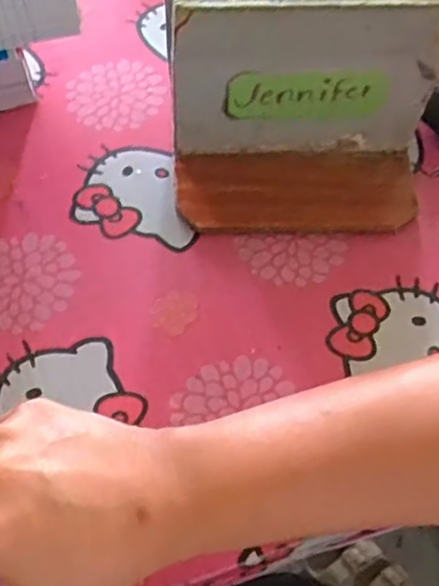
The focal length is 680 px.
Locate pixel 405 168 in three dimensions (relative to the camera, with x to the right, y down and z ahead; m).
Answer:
(0.117, -0.078, 0.432)

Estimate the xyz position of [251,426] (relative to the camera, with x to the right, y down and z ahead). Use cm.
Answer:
(1.3, 5.4, 28.1)

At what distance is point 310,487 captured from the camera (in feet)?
0.910

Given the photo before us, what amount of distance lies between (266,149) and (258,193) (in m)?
0.030

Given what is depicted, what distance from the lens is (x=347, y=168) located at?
430mm

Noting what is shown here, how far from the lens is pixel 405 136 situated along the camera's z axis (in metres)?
0.426

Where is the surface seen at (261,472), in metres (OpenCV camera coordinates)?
(0.016, 0.070, 0.271)

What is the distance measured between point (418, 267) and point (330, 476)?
0.560 feet

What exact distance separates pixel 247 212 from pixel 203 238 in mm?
32

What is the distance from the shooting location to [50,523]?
0.248m

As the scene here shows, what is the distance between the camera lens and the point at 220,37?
1.147 ft

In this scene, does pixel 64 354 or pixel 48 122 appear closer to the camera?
pixel 64 354

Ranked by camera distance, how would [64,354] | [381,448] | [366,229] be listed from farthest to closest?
[366,229] → [64,354] → [381,448]

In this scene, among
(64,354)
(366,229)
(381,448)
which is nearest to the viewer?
(381,448)

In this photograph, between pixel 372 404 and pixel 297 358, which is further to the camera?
pixel 297 358

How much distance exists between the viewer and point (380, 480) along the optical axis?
28.3cm

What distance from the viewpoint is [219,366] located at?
14.60 inches

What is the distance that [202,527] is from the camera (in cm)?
26.6

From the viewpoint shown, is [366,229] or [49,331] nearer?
[49,331]

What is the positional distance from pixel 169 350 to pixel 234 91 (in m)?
0.151

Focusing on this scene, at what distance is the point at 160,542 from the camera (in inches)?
10.38

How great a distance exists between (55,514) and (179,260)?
0.184 m

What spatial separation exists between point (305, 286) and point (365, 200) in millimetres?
70
